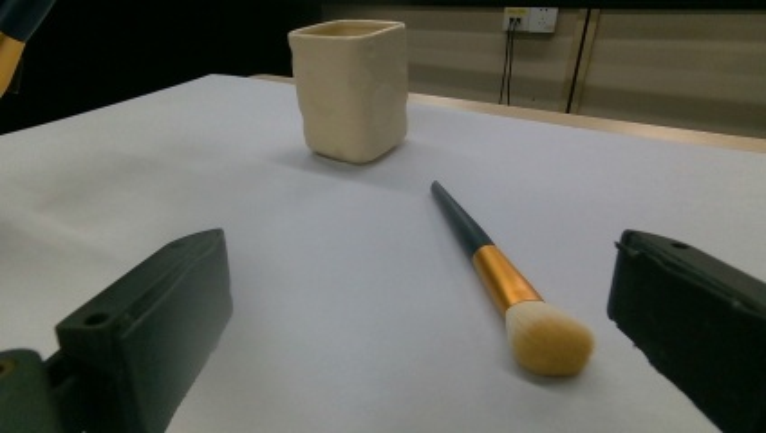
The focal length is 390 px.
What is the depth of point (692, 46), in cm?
115.7
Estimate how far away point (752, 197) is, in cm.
28.0
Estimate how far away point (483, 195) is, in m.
0.301
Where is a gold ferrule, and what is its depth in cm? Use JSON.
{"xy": [512, 291], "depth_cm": 19.5}
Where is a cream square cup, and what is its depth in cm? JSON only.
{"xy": [349, 51], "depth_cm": 29.4}
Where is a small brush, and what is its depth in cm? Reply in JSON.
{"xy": [550, 338], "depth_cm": 16.6}
